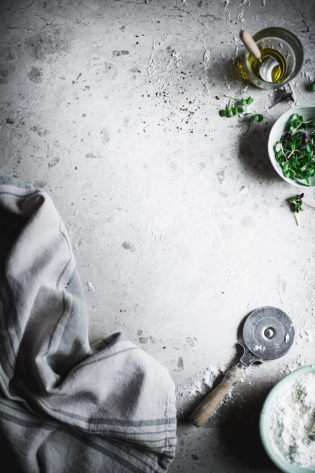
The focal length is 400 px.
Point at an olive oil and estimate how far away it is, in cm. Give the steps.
Location: (276, 70)
Endpoints: (248, 57), (285, 69)
Size in pixels = sqrt((285 - 248)**2 + (69 - 57)**2) = 39 px
Real size ~ 5.7 cm
Distance from the camera = focal length * real size / size in pixels = 400 * 5.7 / 39 = 58.5 cm
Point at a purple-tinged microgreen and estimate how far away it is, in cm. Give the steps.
Location: (299, 204)
Endpoints: (298, 224), (299, 194)
Size in pixels = sqrt((299 - 298)**2 + (224 - 194)**2) = 30 px
Real size ~ 4.3 cm
Distance from the camera = focal length * real size / size in pixels = 400 * 4.3 / 30 = 57.3 cm
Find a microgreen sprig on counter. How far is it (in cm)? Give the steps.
Location: (240, 109)
Endpoints: (226, 105), (263, 118)
Size in pixels = sqrt((263 - 226)**2 + (118 - 105)**2) = 39 px
Real size ~ 5.7 cm
Distance from the camera = focal length * real size / size in pixels = 400 * 5.7 / 39 = 58.5 cm
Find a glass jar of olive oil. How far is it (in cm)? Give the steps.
Location: (280, 52)
Endpoints: (256, 86), (291, 32)
Size in pixels = sqrt((291 - 256)**2 + (86 - 32)**2) = 64 px
Real size ~ 9.2 cm
Distance from the camera = focal length * real size / size in pixels = 400 * 9.2 / 64 = 57.5 cm
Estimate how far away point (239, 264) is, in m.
0.581
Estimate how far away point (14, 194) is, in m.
0.544
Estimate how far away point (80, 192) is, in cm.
59.2
